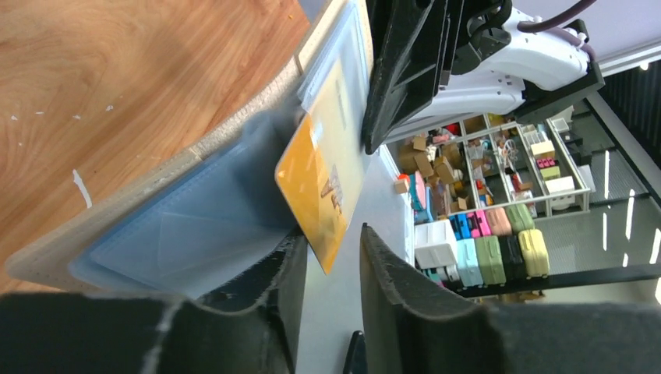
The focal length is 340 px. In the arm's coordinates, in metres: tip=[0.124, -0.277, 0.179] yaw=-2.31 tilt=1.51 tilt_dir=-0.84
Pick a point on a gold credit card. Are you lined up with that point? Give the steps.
Gold credit card: pixel (319, 171)
Spot straight below the gripper: (332, 229)
Offset right in the picture ≈ -0.030 m
Offset up in the picture ≈ 0.009 m
Picture right, in the arm's axes = (cos(yaw), sin(yaw)) = (cos(-2.31), sin(-2.31)) = (-0.674, -0.739)
Picture up, in the arm's axes = (-sin(yaw), cos(yaw)) = (0.739, -0.674)
Move = offset right × picture right + offset up × picture up = -0.030 × (-0.674, -0.739) + 0.009 × (0.739, -0.674) = (0.027, 0.016) m
New position = tip + move = (0.124, -0.277) + (0.027, 0.016) = (0.151, -0.261) m
Distance to move = √(0.027² + 0.016²) = 0.031 m
Lined up (within 0.02 m)? 0.031 ≥ 0.02, so no
